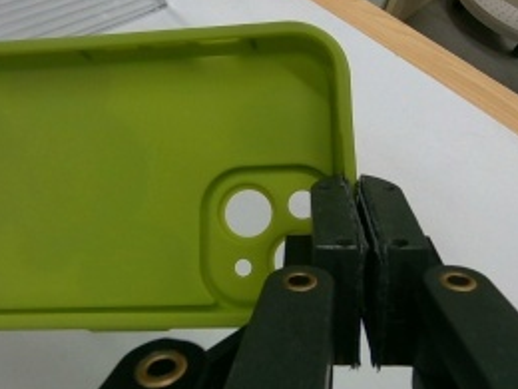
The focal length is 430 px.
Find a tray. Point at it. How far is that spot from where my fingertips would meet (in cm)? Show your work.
Where the fingertips would meet: pixel (348, 210), depth ≈ 11.2 cm
Tray: pixel (98, 154), depth ≈ 10.3 cm
Forward = object depth − fingertip depth = 10.3 − 11.2 = -0.9 cm
Right of the fingertips ≈ -6.0 cm
Down from the fingertips ≈ -1.4 cm
Straight-line distance = √(forward² + right² + down²) = √((-0.9)² + (-6.0)² + (-1.4)²) = 6.2 cm
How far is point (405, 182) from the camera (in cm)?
30.6
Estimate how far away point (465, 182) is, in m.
0.321
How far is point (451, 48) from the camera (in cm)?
166.3
